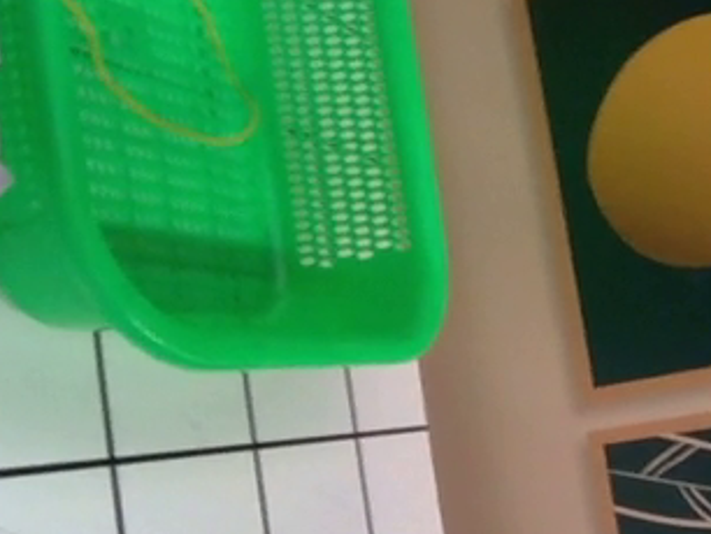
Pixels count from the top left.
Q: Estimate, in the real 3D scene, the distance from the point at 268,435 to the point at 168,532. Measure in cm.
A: 9.3 centimeters
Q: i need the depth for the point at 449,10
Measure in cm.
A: 76.2 centimeters
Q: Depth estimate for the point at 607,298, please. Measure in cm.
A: 66.5 centimeters
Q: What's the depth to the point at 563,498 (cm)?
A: 66.3 centimeters
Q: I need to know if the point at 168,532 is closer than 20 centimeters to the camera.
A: Nope
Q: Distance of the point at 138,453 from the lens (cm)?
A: 43.9 centimeters
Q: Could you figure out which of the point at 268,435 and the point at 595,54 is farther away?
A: The point at 595,54
